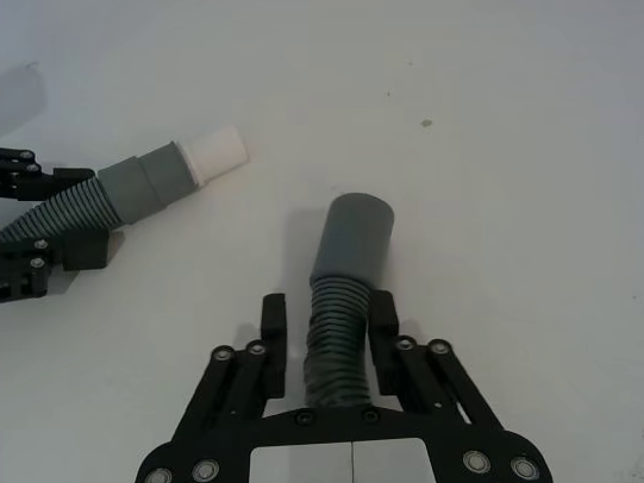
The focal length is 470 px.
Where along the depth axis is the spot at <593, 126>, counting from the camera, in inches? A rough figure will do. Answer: Roughly 8 in from the viewpoint.
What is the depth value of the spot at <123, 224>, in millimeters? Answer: It's roughly 190 mm from the lens.
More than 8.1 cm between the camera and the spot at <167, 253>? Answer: Yep.
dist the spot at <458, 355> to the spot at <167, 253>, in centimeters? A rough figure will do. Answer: The distance is about 12 cm.
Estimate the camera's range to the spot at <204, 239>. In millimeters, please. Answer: Roughly 191 mm from the viewpoint.
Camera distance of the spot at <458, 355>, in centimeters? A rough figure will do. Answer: The spot at <458, 355> sits about 16 cm away.
